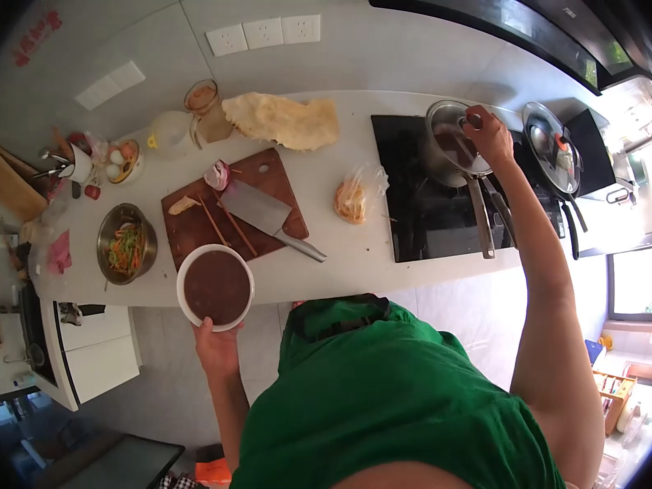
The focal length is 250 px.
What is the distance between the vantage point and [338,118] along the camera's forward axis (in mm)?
652

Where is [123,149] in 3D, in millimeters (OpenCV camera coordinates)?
(-600, -279, 521)

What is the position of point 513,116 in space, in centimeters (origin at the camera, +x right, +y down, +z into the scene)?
(78.6, -54.0, 73.2)

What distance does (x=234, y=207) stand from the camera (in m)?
0.581

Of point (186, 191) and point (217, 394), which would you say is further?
point (186, 191)

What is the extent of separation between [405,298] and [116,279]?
136.9cm

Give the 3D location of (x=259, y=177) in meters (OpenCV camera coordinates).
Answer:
(-0.169, -0.169, 0.604)

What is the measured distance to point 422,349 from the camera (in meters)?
0.229

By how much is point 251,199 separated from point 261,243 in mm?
112

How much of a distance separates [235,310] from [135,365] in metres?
1.551

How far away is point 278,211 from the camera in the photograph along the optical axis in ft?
1.914

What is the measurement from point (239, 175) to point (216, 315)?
375 mm

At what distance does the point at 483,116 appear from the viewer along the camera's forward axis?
350 millimetres

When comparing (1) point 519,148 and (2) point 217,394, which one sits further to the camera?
(1) point 519,148

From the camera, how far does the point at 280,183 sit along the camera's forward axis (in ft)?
1.978

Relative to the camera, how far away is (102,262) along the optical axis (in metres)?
0.483

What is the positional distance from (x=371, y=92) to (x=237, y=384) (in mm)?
838

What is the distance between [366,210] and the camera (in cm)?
58.9

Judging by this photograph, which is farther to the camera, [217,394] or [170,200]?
[170,200]

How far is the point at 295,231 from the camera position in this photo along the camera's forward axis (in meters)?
0.583

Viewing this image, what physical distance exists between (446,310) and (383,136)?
1210mm
